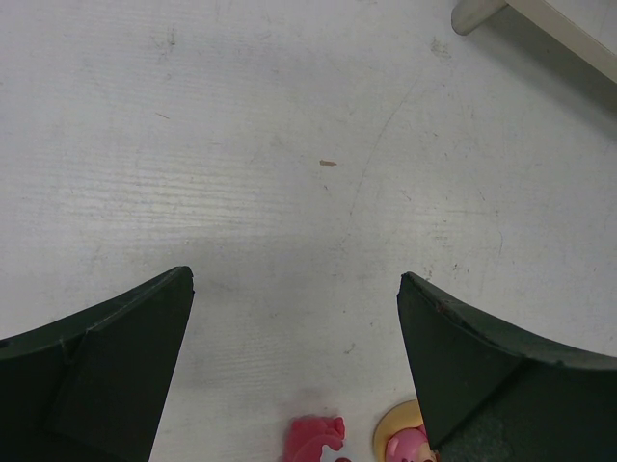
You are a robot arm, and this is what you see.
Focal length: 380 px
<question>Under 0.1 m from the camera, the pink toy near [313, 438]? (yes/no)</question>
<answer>no</answer>
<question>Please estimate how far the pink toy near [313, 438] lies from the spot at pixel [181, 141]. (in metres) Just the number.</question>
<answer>0.197</answer>
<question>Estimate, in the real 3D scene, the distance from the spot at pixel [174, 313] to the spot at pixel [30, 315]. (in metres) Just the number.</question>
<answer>0.138</answer>
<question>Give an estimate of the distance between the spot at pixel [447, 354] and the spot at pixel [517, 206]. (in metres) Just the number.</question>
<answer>0.255</answer>
